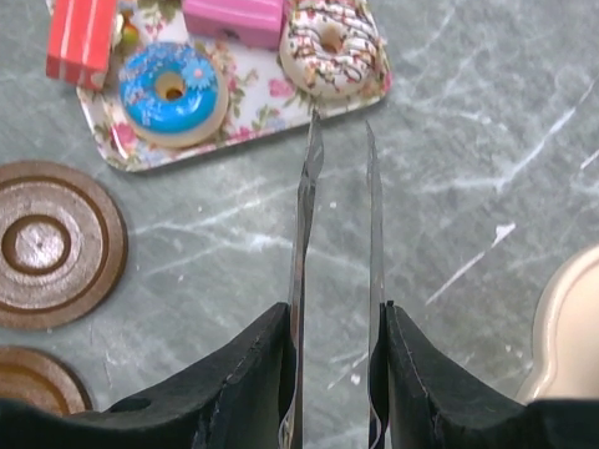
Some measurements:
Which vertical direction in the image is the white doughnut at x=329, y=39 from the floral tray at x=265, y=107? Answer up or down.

Up.

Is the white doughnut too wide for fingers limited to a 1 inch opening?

Yes.

